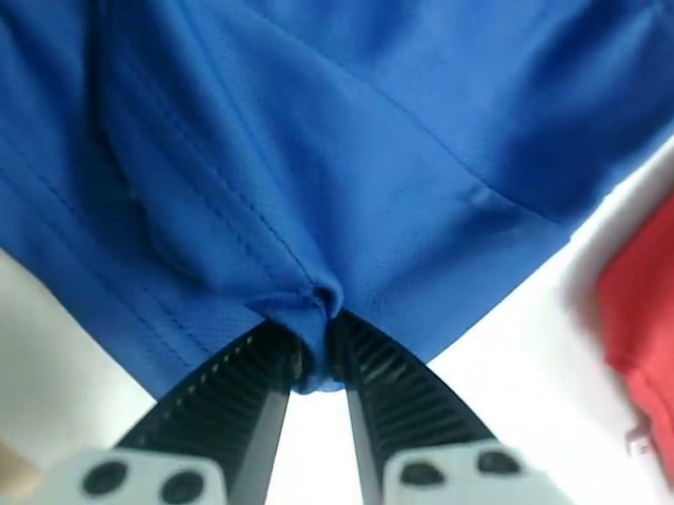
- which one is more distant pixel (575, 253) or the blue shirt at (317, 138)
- Pixel (575, 253) lies farther out.
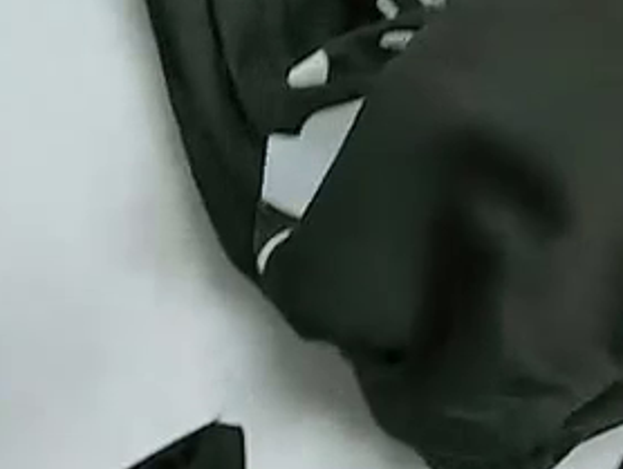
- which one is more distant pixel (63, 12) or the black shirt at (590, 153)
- Pixel (63, 12) lies farther out.
